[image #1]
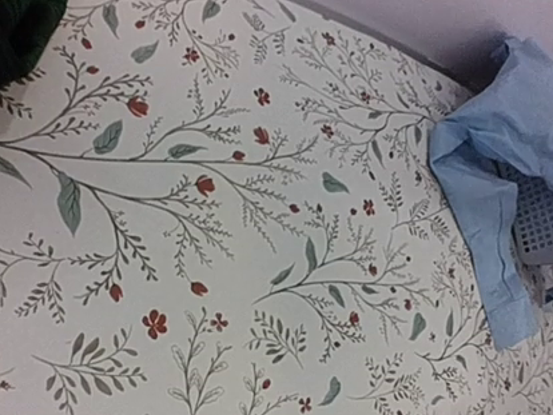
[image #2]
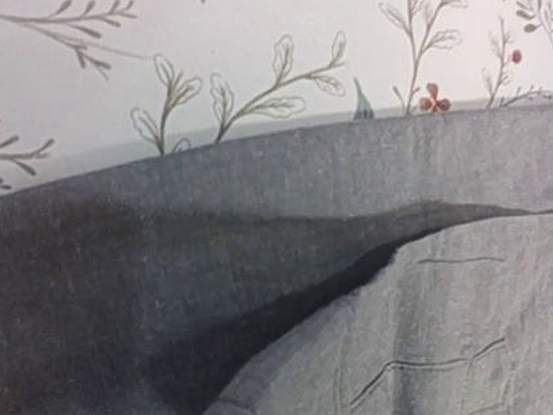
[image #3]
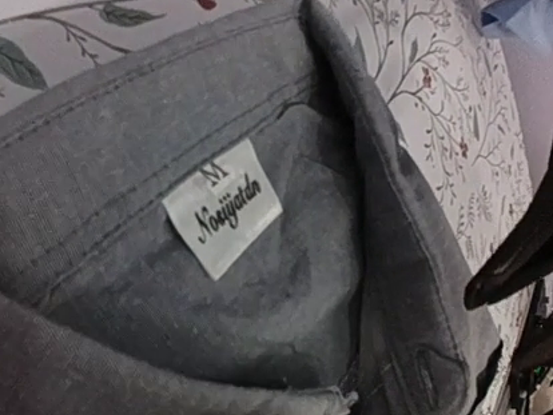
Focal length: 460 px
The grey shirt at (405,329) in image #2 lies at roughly 138 mm from the camera.
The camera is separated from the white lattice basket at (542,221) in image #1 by 559 mm.
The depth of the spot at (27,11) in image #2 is 105 mm.
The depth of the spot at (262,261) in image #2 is 127 mm.
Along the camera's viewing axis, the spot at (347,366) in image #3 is 138 mm out.
